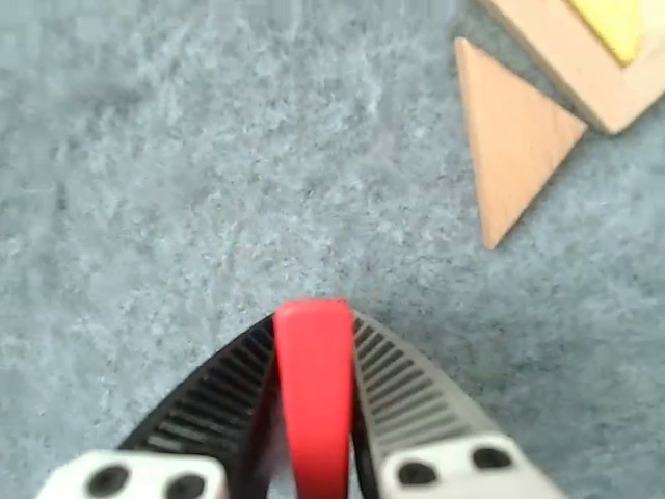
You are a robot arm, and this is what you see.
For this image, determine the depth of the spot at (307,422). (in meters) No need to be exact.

0.07 m

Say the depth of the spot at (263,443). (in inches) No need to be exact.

4 in

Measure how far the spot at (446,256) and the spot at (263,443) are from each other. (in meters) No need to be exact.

0.07 m

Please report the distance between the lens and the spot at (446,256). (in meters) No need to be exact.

0.12 m

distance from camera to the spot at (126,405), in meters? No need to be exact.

0.15 m

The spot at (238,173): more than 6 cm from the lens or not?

Yes

